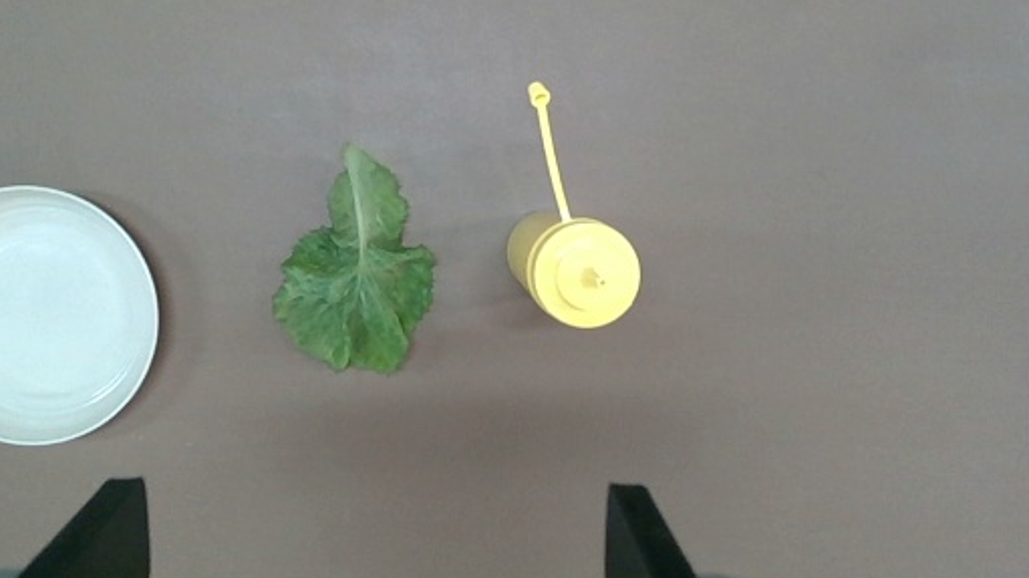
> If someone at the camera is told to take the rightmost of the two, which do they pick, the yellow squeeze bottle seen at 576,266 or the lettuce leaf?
the yellow squeeze bottle
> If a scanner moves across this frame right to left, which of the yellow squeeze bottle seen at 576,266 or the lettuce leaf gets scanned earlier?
the yellow squeeze bottle
